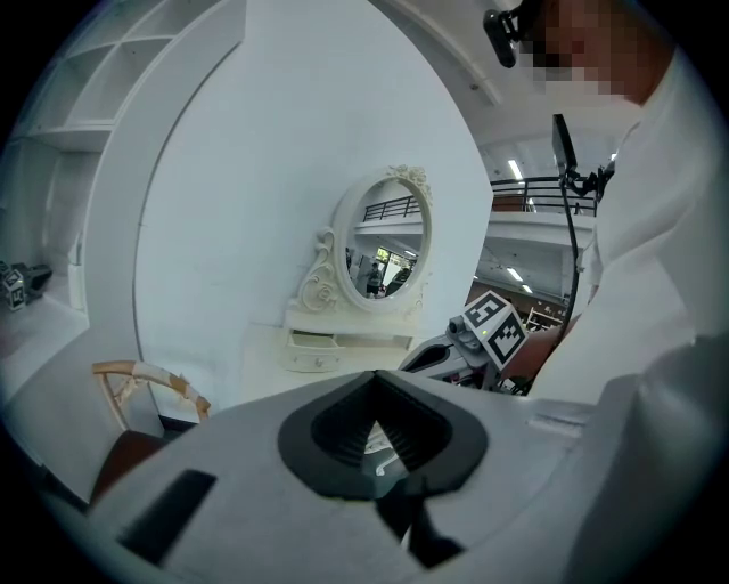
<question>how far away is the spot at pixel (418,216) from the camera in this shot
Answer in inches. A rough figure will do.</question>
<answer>37 inches.</answer>
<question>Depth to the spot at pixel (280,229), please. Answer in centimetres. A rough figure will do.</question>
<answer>61 centimetres.</answer>
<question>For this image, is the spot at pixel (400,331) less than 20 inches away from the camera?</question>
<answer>No.</answer>
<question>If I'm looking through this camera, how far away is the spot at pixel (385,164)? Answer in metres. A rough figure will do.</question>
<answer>0.73 metres.</answer>
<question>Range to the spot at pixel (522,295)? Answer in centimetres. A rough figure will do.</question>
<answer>506 centimetres.</answer>
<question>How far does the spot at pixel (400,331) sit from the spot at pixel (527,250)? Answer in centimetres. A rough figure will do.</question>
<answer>407 centimetres.</answer>
